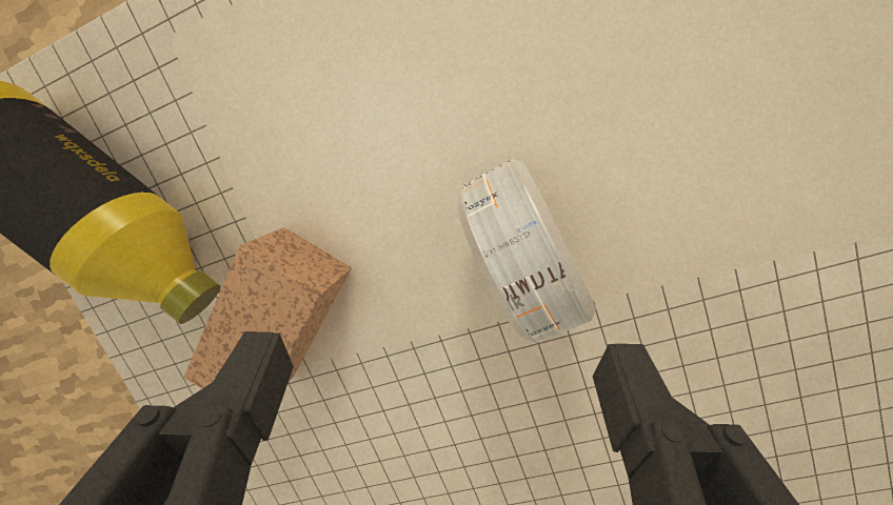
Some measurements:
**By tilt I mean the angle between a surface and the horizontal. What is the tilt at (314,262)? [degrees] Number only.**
90

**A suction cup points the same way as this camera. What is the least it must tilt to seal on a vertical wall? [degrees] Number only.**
73

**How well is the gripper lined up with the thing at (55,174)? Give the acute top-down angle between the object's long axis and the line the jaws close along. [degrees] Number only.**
38

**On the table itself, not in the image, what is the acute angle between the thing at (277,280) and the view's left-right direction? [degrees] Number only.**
60

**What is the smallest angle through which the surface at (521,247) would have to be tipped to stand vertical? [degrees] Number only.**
73

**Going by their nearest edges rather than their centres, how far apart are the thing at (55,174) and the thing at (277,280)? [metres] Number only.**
0.01

